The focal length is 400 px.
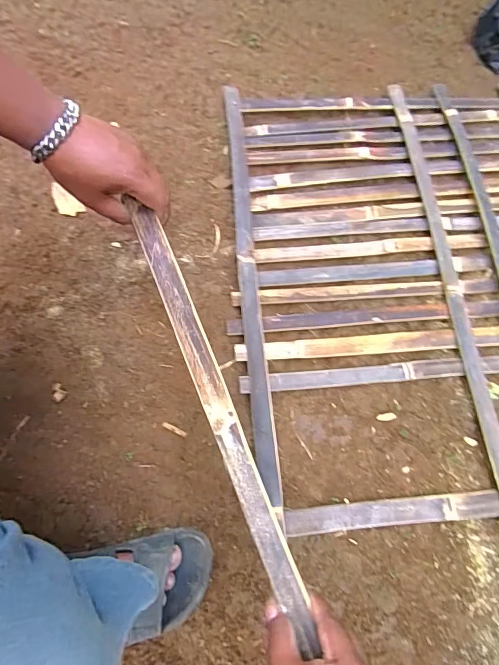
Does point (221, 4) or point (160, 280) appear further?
point (221, 4)

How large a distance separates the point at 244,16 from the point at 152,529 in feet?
3.62

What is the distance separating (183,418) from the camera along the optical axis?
0.63m

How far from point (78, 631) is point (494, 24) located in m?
1.21

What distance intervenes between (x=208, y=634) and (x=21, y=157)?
91.1 centimetres

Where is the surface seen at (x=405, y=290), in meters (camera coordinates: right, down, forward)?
(0.277, -0.071, 0.685)

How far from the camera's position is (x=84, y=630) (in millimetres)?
212

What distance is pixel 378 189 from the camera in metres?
0.78

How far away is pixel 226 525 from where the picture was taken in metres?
0.57

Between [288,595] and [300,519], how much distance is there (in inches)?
8.66

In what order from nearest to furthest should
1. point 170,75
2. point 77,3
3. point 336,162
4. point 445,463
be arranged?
point 445,463 < point 336,162 < point 170,75 < point 77,3

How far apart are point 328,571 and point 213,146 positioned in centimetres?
79.0

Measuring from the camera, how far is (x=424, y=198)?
2.498ft

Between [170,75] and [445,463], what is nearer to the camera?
[445,463]

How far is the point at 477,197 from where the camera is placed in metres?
0.76

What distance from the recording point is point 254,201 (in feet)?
2.56

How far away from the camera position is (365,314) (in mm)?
670

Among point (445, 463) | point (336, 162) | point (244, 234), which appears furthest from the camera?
point (336, 162)

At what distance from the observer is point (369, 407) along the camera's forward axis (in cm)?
61.8

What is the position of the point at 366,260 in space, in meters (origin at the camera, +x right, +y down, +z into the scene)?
(0.215, -0.129, 0.718)

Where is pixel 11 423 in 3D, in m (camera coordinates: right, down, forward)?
(-0.358, 0.142, 0.645)

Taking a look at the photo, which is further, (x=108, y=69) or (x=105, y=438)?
(x=108, y=69)

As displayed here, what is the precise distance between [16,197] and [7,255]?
12.7 cm
